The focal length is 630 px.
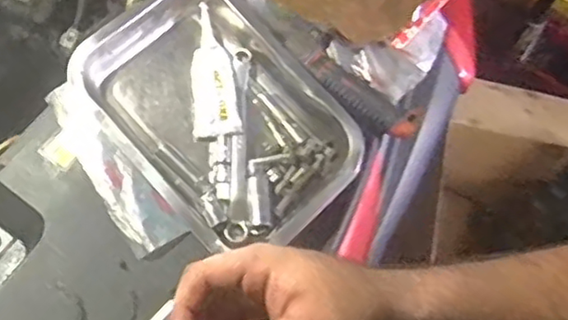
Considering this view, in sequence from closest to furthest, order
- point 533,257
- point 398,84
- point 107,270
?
point 533,257 → point 107,270 → point 398,84

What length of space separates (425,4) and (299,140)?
208 millimetres

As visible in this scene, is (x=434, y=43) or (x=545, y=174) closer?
(x=434, y=43)

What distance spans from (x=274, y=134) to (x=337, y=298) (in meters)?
0.295

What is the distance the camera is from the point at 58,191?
557 mm

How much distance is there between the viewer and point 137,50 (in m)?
0.618

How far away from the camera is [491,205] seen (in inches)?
60.85

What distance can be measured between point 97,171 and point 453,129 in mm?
1047

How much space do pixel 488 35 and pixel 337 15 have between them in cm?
112.0

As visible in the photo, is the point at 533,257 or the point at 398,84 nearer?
the point at 533,257

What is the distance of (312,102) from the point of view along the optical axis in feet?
2.056

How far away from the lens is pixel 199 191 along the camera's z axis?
23.22 inches

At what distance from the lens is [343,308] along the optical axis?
355 mm

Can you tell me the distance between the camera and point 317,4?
0.661m

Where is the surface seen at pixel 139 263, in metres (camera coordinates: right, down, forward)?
(-0.130, 0.093, 0.560)

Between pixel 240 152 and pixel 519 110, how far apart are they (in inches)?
41.38

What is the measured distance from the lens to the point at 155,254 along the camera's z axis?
0.565m

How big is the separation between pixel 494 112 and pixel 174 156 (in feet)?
3.394

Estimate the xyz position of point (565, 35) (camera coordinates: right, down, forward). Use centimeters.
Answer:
(71.7, -32.6, 176.0)

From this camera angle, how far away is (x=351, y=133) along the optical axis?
62.5 cm

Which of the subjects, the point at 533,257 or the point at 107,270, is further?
the point at 107,270

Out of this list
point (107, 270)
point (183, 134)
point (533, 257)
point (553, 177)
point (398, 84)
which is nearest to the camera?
point (533, 257)

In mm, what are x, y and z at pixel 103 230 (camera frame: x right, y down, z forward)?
(-164, 64, 559)
